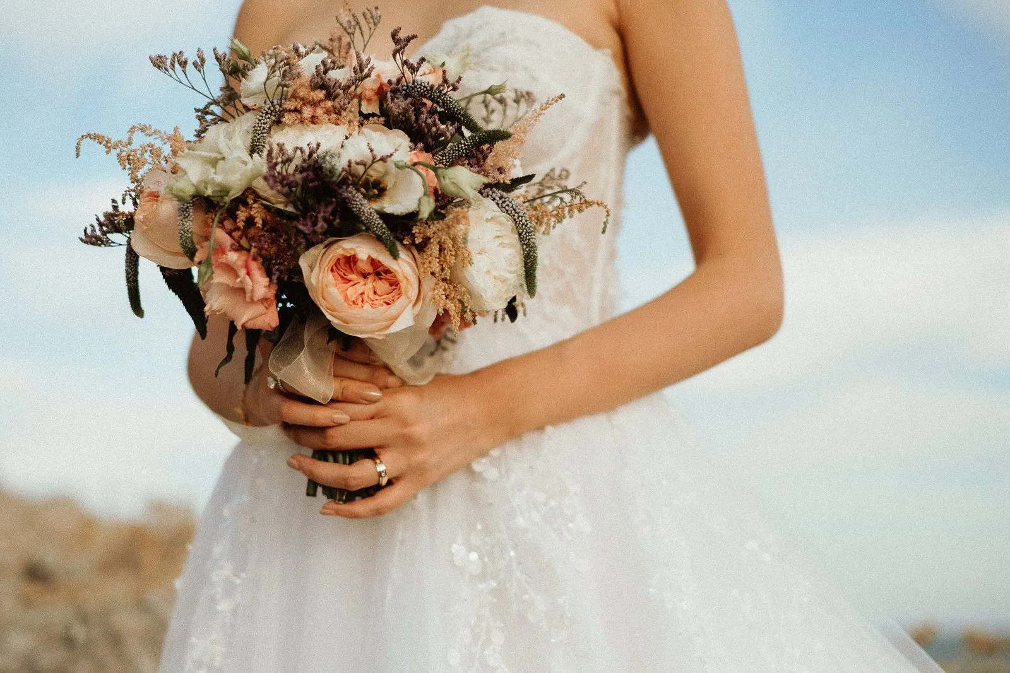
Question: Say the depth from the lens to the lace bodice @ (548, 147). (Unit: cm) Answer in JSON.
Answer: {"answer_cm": 98.4}

